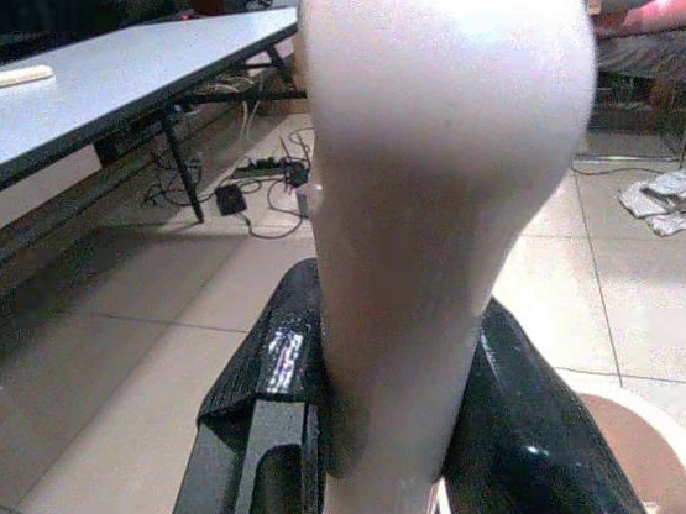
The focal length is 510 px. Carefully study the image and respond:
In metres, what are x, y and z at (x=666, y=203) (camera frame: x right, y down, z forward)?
(0.883, -0.147, 1.371)

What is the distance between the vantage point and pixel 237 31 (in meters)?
1.047

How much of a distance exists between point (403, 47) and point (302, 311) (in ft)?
0.122

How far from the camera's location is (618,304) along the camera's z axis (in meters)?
1.120

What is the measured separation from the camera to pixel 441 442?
72mm

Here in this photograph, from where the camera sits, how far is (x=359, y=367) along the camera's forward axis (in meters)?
0.061

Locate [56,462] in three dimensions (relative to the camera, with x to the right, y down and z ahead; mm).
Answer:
(-555, 399, 967)

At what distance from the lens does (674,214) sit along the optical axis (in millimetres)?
1359

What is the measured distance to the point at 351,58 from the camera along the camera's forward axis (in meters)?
0.057

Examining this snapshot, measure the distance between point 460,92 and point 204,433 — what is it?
2.05 inches

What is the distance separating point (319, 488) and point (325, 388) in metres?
0.012

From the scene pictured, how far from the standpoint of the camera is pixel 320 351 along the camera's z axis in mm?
67

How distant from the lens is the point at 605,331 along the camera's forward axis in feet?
3.468

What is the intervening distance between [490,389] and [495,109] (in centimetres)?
3.6

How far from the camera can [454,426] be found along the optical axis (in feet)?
0.239

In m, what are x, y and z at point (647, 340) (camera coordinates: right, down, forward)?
(0.616, 0.169, 1.023)

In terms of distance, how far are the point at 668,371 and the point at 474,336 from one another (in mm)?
1101

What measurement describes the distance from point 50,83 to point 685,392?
4.087 ft
